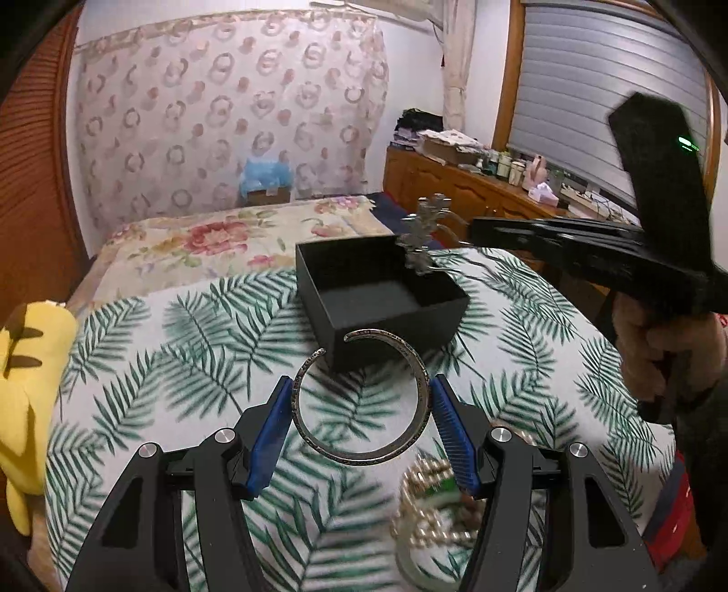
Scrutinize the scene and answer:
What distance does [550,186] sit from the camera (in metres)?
1.260

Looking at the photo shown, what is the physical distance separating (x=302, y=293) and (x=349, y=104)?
2033mm

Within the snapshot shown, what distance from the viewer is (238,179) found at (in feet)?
5.607

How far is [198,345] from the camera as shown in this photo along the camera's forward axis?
0.229m

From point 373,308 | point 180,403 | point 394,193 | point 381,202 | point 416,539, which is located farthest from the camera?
point 394,193

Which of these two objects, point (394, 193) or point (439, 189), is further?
point (394, 193)

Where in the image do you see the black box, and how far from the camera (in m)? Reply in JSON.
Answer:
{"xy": [380, 291], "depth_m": 0.321}

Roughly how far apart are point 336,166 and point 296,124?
472 millimetres

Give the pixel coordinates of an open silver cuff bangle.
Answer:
[362,449]

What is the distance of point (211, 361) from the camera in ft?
0.719

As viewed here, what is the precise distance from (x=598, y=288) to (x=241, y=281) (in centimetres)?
136.4

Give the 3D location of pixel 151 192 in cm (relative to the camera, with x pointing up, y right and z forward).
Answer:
(82.0, -147.8, 140.6)

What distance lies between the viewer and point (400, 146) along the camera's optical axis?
6.434 ft

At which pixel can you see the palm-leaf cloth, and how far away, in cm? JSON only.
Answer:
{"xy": [137, 364], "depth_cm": 19.7}

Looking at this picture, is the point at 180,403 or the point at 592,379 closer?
the point at 180,403

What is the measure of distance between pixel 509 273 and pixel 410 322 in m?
0.281

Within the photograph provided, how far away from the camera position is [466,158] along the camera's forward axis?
1.506m

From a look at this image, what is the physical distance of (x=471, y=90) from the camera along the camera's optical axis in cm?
154.9

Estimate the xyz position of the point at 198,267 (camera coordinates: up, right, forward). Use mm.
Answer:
(144, -553, 815)

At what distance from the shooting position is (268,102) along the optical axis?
1.447m
